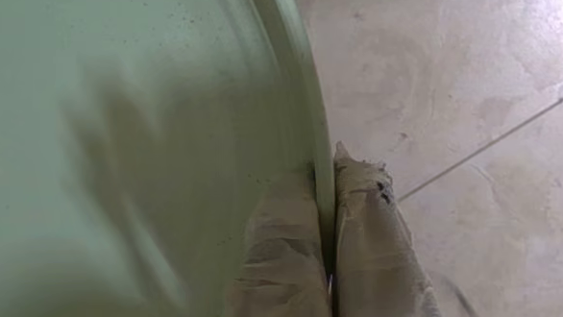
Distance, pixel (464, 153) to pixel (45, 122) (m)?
0.555
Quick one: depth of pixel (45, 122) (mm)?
165
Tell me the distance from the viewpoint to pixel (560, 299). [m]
0.652
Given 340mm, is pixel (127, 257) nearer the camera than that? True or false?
true
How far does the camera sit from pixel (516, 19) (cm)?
63.3
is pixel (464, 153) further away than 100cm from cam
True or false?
false
